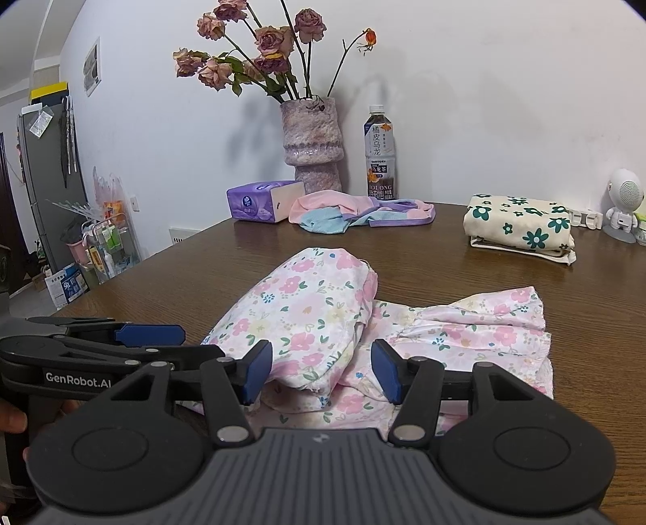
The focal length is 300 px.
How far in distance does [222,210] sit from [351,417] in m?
1.00

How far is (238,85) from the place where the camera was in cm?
54.0

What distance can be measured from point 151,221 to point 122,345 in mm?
1444

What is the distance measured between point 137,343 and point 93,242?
1.82m

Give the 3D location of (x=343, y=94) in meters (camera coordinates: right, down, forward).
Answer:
(0.048, -0.423, 0.623)

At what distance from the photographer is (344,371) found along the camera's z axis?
7.65 inches

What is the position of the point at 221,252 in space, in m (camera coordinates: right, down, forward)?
(-0.166, -0.035, 0.473)

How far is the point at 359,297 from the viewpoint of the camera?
0.22 m

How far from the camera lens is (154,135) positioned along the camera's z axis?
3.579ft

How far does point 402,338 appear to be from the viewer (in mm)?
206

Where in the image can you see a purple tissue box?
[262,202]

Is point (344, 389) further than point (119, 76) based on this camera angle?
No

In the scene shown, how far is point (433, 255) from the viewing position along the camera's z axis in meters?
0.38

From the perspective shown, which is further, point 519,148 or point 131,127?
point 131,127

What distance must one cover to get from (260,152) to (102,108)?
1450mm

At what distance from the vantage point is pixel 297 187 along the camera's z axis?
58.5cm

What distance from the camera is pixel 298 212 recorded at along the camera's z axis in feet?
1.85

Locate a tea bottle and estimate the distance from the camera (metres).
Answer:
(379, 157), 0.580 metres

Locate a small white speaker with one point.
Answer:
(623, 202)

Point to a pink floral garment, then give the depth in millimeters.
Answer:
(311, 315), 212 millimeters

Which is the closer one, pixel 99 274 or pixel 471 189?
pixel 471 189
